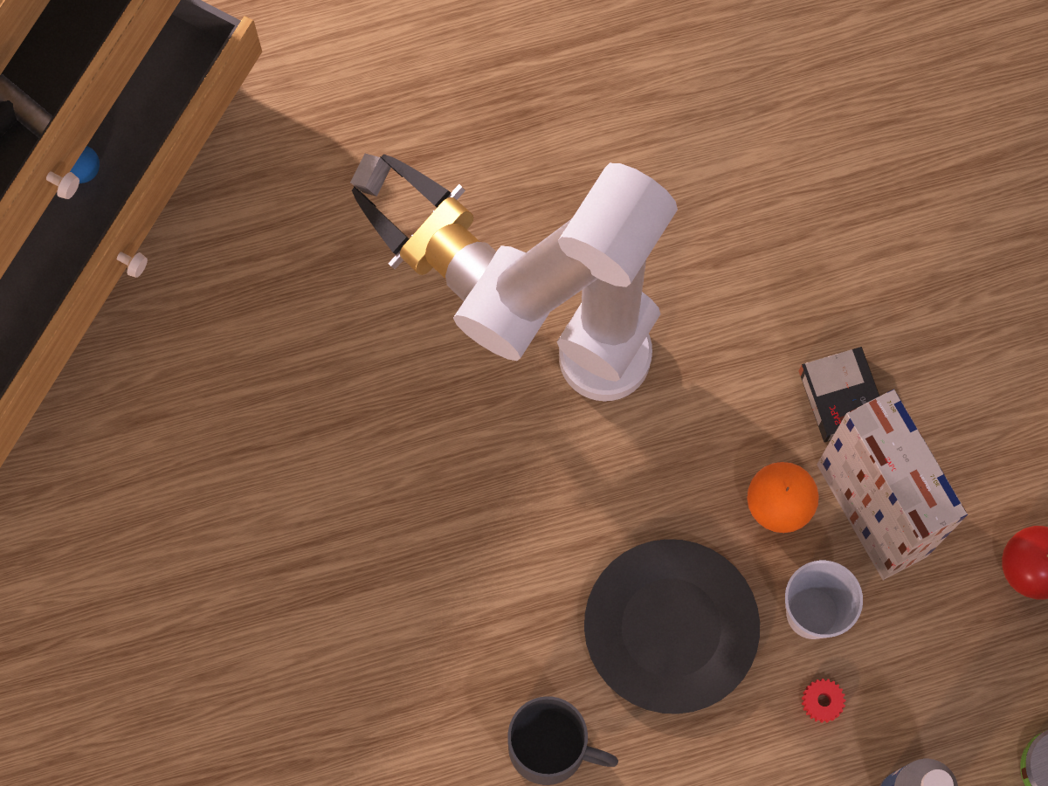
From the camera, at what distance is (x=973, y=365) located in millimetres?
2431

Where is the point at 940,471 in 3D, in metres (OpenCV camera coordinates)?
(0.422, 0.079, 2.166)

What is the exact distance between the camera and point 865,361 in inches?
94.58

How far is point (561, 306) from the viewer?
2.45 meters

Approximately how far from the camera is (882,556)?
7.602ft

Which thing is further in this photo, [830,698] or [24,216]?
[830,698]

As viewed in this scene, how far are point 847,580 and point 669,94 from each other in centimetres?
62.4

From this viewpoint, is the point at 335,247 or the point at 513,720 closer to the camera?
the point at 513,720

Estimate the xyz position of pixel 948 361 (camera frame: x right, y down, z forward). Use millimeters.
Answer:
(484, -36, 2433)

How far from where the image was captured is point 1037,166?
8.189ft

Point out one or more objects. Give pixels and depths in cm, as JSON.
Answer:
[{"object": "gear", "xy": [831, 695], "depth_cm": 231.6}, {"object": "block", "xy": [370, 175], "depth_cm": 230.1}]

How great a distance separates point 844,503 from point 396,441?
505 millimetres

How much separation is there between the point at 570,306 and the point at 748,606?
1.311ft

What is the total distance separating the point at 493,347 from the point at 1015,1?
2.753 feet

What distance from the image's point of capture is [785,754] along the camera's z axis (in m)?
2.31

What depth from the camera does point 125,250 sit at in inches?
91.51

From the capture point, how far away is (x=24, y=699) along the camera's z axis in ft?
7.64
